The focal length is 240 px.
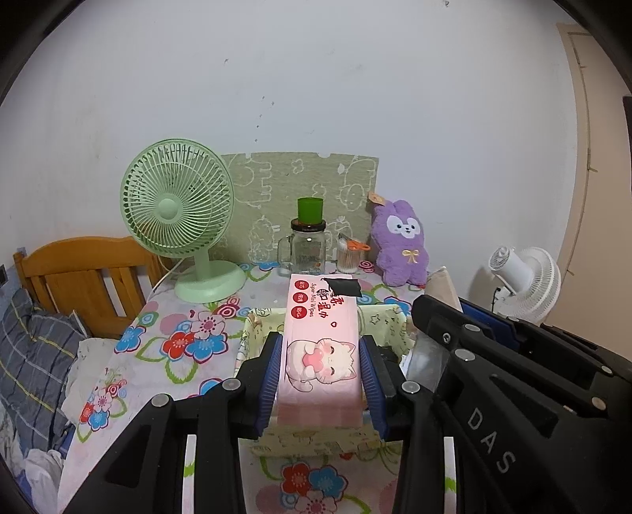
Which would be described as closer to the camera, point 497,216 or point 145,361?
point 145,361

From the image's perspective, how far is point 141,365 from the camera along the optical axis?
290mm

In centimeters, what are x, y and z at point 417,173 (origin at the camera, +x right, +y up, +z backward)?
(26.6, 27.5, -57.4)

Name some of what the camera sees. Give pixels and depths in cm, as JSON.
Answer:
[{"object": "green cup", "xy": [310, 211], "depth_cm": 45.8}, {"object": "purple plush rabbit", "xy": [401, 243], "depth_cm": 52.9}, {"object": "green desk fan", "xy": [178, 214], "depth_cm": 32.8}, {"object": "pale yellow-green fabric basket", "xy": [253, 328], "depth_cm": 27.2}, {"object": "cotton-swab jar", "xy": [350, 257], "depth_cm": 57.0}]

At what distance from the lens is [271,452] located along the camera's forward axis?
190 millimetres

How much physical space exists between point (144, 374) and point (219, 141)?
1.663 ft

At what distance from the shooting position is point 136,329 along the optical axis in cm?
35.9

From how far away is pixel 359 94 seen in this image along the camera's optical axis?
459 mm

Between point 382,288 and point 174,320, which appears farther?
point 382,288

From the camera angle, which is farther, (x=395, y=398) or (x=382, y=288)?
(x=382, y=288)

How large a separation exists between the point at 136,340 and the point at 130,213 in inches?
8.84

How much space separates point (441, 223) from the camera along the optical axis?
0.651 meters

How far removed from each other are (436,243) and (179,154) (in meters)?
0.698

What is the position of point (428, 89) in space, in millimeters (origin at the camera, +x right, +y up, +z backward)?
(292, 497, -455)

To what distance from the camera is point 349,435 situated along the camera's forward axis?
183 mm

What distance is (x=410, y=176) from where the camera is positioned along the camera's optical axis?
577 millimetres

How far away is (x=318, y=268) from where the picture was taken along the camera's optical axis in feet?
1.676

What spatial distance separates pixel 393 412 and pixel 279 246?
57.6cm
